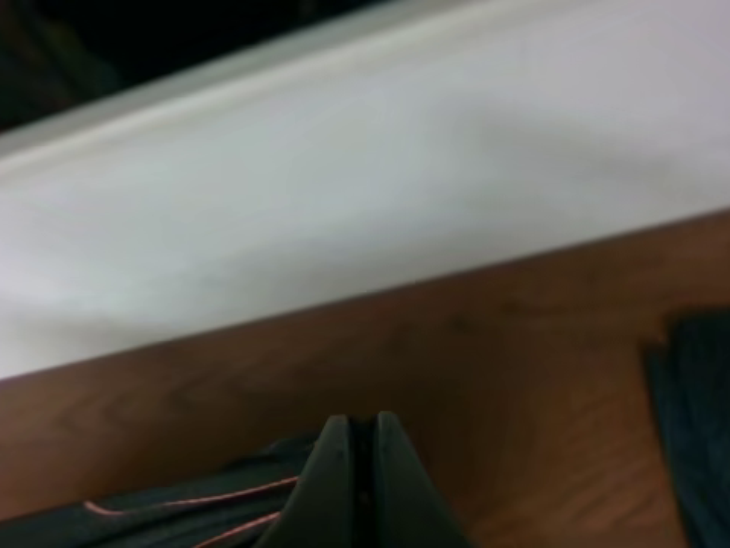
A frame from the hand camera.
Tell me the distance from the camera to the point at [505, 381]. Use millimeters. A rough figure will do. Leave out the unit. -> 613
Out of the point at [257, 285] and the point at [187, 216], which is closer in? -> point at [187, 216]
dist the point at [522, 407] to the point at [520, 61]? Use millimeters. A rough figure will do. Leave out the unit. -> 384
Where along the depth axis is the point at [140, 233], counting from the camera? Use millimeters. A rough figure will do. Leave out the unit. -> 601
